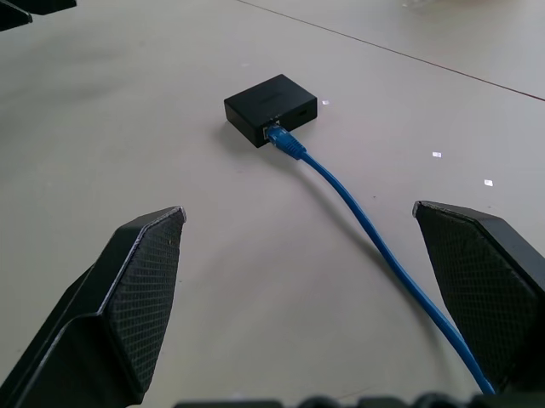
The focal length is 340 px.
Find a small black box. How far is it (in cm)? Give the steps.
Location: (277, 101)
Opposite edges: (235, 126), (305, 91)
Span in pixels = √((305 - 235)² + (126 - 91)²) = 78 px
Physical span ≈ 6.0 cm
Distance = focal length × physical span / span in pixels = 340 × 6.0 / 78 = 26.2 cm
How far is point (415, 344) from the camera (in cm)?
14.4
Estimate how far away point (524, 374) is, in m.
0.061
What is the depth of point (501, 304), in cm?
6.5
